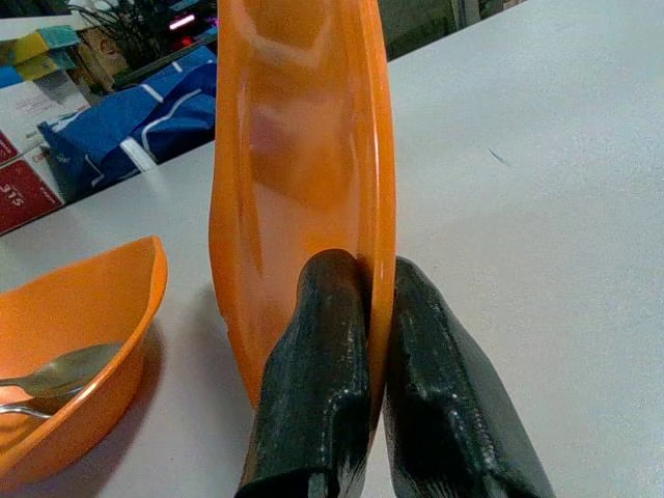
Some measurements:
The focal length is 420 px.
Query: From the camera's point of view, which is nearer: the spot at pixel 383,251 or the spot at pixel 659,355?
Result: The spot at pixel 383,251
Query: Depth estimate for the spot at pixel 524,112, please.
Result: 358 mm
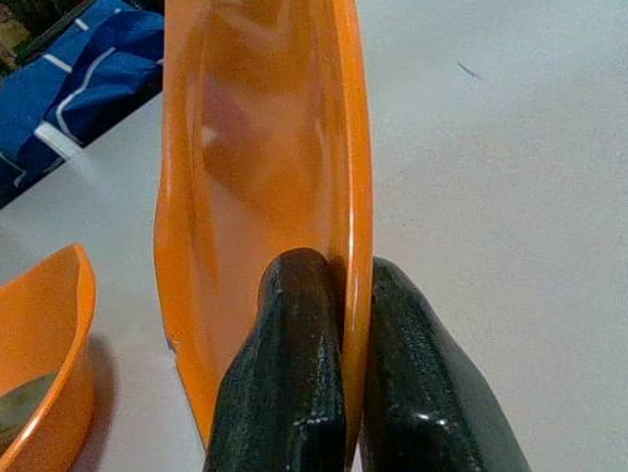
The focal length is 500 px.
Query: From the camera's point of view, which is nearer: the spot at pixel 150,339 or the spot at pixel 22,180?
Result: The spot at pixel 150,339
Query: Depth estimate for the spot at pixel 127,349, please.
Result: 285 mm
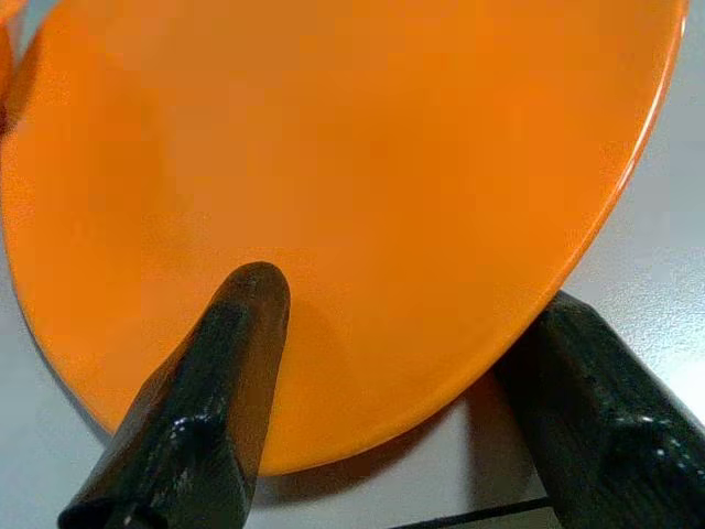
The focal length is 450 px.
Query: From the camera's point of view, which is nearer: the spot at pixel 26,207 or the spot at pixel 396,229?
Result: The spot at pixel 396,229
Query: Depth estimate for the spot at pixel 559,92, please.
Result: 91 mm
